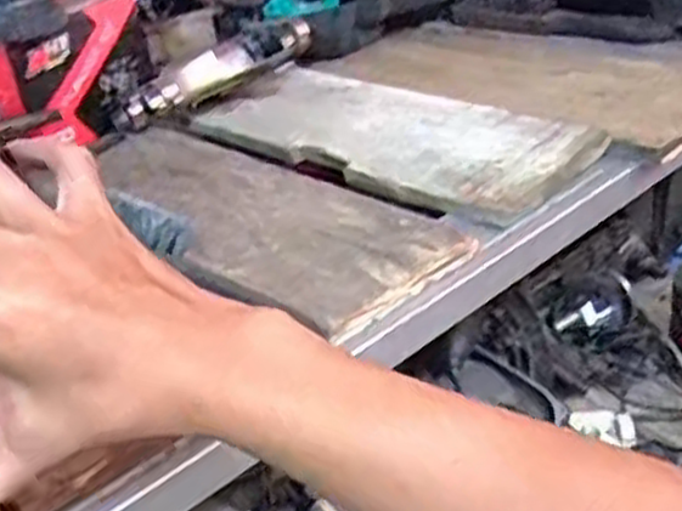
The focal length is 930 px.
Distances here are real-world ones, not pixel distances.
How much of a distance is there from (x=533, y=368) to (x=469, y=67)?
1.526 ft

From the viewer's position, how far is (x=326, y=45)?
1003 millimetres

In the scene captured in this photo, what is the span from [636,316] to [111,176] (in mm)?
799

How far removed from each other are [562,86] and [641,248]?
0.72 meters

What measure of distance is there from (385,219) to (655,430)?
0.71 metres

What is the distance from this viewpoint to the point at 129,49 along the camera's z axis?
3.003 feet

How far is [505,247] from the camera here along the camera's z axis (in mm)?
674

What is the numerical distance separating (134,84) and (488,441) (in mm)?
679

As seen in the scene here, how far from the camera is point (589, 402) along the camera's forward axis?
124.6cm

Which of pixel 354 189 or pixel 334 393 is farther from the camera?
pixel 354 189

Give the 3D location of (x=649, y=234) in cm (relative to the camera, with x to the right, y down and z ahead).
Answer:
(50.1, -3.3, 149.0)

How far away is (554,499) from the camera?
1.017ft

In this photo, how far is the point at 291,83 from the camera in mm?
946

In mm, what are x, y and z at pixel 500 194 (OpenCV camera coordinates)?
(119, -45, 690)

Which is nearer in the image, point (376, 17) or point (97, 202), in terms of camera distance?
point (97, 202)

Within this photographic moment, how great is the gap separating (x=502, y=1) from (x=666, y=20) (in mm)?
182

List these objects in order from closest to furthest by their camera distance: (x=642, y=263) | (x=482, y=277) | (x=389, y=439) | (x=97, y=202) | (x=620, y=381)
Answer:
(x=389, y=439) → (x=97, y=202) → (x=482, y=277) → (x=620, y=381) → (x=642, y=263)

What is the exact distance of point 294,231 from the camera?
691 mm

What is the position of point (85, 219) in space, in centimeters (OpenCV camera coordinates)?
(-10.3, -1.5, 37.7)

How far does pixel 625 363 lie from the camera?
126.7 cm

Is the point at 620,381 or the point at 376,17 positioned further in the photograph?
the point at 620,381

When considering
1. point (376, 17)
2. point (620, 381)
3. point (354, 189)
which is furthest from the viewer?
point (620, 381)

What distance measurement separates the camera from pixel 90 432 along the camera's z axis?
352 millimetres
